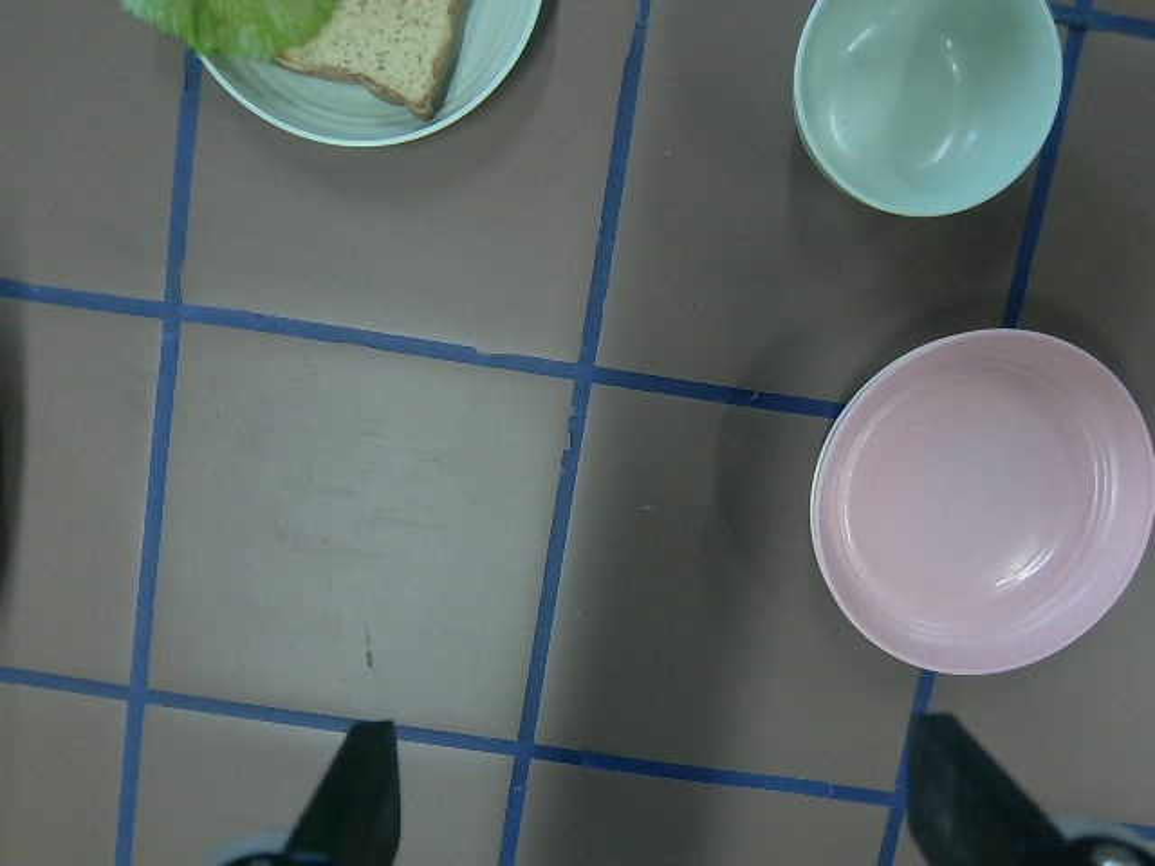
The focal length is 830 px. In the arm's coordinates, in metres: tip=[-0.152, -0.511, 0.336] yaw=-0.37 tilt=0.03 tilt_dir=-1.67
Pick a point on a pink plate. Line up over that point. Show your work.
Pink plate: at (984, 491)
Going straight down, the gripper lands at: (598, 455)
Gap right in the picture ≈ 0.231 m
Gap up in the picture ≈ -0.023 m
Picture right, in the arm's axes = (cos(yaw), sin(yaw)) = (cos(-0.37), sin(-0.37)) = (0.932, -0.362)
Picture up, in the arm's axes = (-sin(yaw), cos(yaw)) = (0.362, 0.932)
Move = gap right · picture right + gap up · picture up = 0.231 · (0.932, -0.362) + (-0.023) · (0.362, 0.932) = (0.207, -0.105) m
Target = tip + move = (-0.152, -0.511) + (0.207, -0.105) = (0.055, -0.616) m
Length of the move = √(0.207² + (-0.105)²) = 0.232 m
Lined up to begin with (within 0.02 m)? 0.232 ≥ 0.02, so no
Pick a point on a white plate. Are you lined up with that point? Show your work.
White plate: at (327, 112)
Going straight down, the gripper lands at: (598, 455)
Gap right in the picture ≈ -0.151 m
Gap up in the picture ≈ 0.196 m
Picture right, in the arm's axes = (cos(yaw), sin(yaw)) = (cos(-0.37), sin(-0.37)) = (0.932, -0.362)
Picture up, in the arm's axes = (-sin(yaw), cos(yaw)) = (0.362, 0.932)
Move = gap right · picture right + gap up · picture up = -0.151 · (0.932, -0.362) + 0.196 · (0.362, 0.932) = (-0.070, 0.237) m
Target = tip + move = (-0.152, -0.511) + (-0.070, 0.237) = (-0.222, -0.274) m
Length of the move = √((-0.070)² + 0.237²) = 0.247 m
Lined up (within 0.02 m)? 0.247 ≥ 0.02, so no
